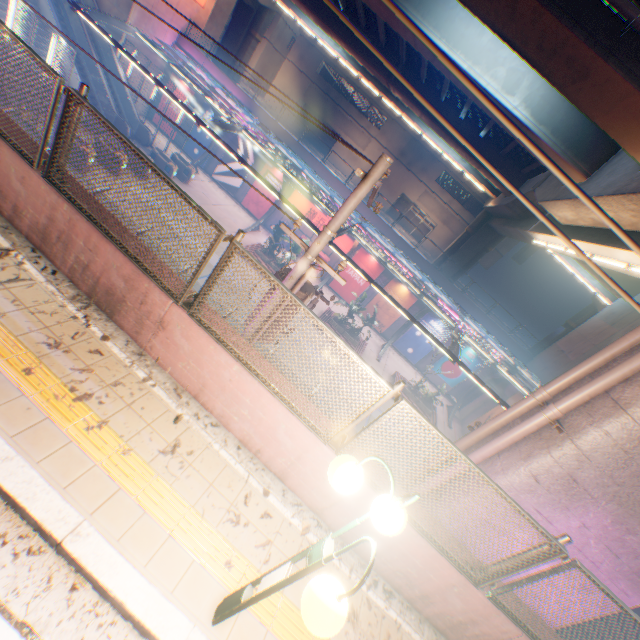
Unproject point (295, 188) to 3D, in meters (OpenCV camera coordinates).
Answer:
(-1.99, -10.66, 25.94)

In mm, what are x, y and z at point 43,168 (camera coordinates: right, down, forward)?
(-3699, -2027, 4281)

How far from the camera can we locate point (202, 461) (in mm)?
3973

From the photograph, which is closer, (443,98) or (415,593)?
(415,593)

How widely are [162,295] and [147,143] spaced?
1021 inches

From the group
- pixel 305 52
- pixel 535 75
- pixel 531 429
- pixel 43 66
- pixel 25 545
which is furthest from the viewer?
pixel 305 52

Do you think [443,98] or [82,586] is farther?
[443,98]

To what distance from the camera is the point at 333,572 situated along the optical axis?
4.05 metres

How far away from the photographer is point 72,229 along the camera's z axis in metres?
4.22

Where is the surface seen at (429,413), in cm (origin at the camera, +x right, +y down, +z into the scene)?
(743, 635, 2172)

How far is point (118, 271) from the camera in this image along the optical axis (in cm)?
420

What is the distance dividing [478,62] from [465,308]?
56.1 feet

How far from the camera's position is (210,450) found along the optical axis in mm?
4137

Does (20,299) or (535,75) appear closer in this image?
(20,299)

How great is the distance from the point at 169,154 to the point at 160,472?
29.2 meters

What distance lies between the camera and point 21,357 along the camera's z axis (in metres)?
3.49

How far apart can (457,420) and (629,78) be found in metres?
24.0

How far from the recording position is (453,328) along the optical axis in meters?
15.5

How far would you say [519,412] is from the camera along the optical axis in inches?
225

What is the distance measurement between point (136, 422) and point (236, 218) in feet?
79.8

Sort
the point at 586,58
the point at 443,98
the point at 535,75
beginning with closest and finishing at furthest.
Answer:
1. the point at 586,58
2. the point at 535,75
3. the point at 443,98

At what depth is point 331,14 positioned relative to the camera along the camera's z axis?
69.8 ft

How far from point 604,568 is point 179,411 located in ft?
23.1
